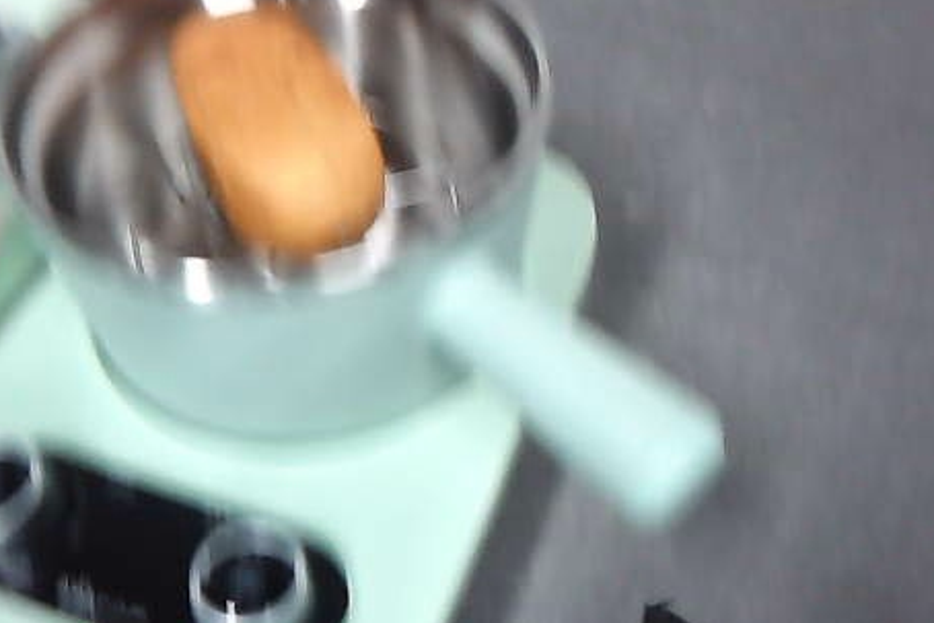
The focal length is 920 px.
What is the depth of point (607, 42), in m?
0.485
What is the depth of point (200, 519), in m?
0.281
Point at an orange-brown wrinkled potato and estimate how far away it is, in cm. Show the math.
Location: (284, 142)
Endpoints: (201, 156), (354, 95)
Apparent span = sqrt((354 - 201)^2 + (156 - 95)^2) = 165 px
True span: about 4.9 cm
Depth = focal length * true span / apparent span = 920 * 4.9 / 165 = 27.3 cm
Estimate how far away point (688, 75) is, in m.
0.468
